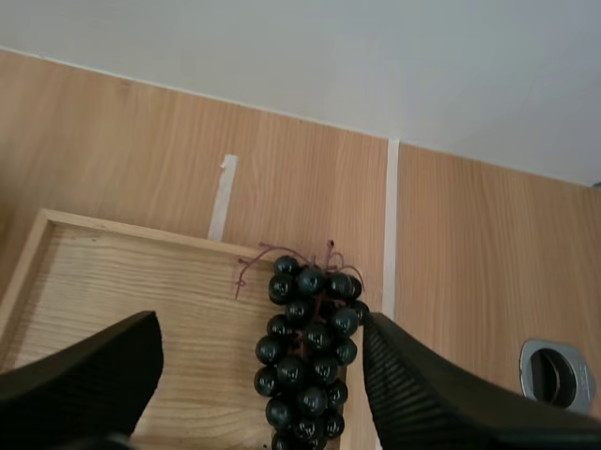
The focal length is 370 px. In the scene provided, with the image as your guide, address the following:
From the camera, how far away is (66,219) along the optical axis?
0.907 ft

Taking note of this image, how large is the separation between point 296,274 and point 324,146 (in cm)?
15.2

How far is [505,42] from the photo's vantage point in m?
0.261

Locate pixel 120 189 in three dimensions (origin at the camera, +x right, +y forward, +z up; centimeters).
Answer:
(-15.9, 31.6, 3.4)

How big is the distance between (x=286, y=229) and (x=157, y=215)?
0.114m

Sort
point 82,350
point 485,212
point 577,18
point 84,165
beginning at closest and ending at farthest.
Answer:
1. point 82,350
2. point 577,18
3. point 84,165
4. point 485,212

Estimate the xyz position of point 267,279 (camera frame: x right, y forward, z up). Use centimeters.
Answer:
(-3.0, 30.9, -4.3)

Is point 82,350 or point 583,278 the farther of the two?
point 583,278

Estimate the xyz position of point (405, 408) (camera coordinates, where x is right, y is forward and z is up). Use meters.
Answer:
(0.022, 0.079, -0.039)

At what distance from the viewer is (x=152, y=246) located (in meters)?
0.298

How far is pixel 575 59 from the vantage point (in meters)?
0.268

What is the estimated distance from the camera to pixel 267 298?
304 mm

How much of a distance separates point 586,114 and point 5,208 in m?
0.502

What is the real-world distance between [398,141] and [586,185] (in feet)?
0.794

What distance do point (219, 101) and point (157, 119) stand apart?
62 millimetres

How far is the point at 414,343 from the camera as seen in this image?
9.0 centimetres

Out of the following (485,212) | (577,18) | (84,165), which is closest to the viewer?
(577,18)

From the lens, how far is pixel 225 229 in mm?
325

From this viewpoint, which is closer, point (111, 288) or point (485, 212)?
point (111, 288)

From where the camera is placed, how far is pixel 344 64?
11.81 inches

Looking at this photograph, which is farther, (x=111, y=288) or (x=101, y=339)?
(x=111, y=288)

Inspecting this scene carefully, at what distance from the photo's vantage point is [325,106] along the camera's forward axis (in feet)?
1.161

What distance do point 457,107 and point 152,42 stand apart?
10.75 inches
